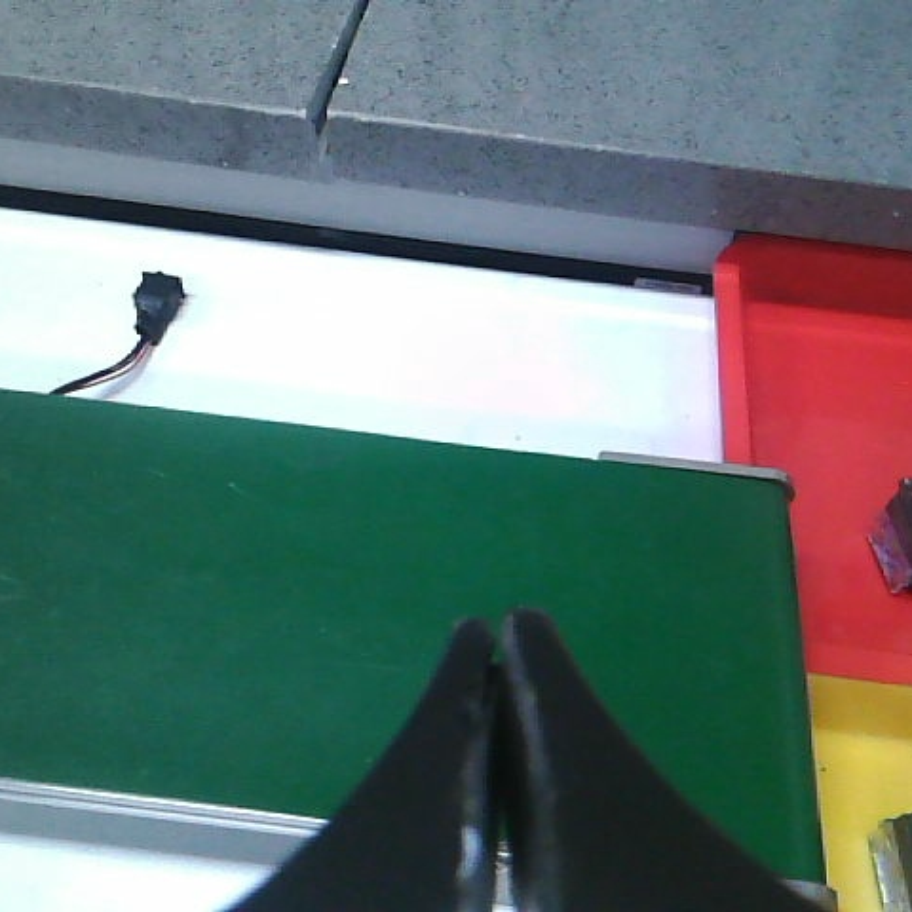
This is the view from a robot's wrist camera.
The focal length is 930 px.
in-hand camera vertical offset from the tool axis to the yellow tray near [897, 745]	18.1 centimetres down
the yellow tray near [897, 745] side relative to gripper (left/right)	right
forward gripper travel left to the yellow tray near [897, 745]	21.7 centimetres
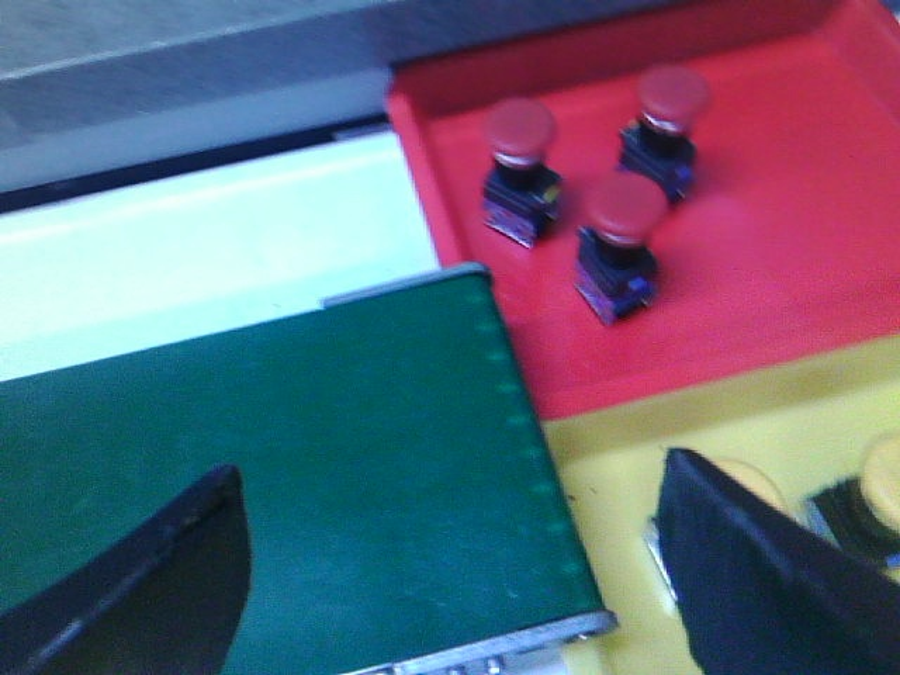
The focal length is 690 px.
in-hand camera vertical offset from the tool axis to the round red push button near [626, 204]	0.9 centimetres up
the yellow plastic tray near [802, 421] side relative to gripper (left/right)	right
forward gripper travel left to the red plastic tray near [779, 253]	28.4 centimetres
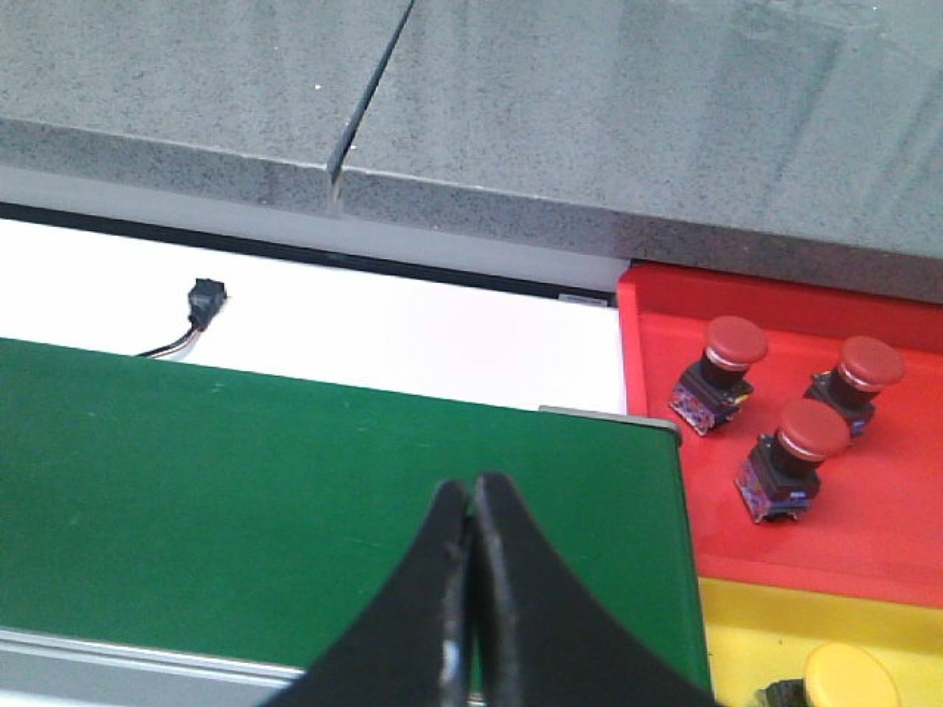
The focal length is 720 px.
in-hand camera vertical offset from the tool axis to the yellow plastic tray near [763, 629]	20.9 centimetres down
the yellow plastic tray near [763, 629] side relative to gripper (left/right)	right
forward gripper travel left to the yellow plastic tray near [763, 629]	21.1 centimetres
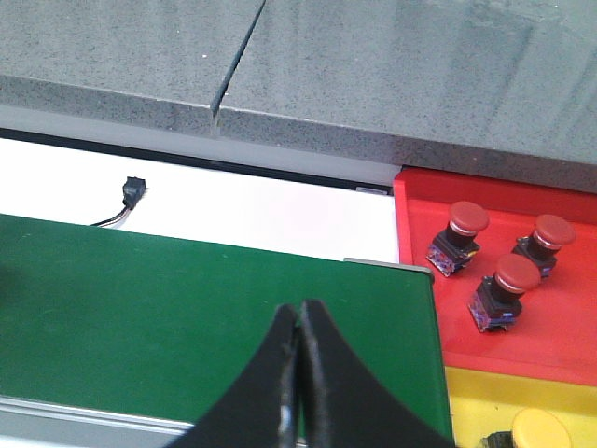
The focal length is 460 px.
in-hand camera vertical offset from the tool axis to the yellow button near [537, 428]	16.4 centimetres down
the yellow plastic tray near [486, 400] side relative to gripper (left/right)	right
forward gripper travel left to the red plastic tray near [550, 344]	26.6 centimetres
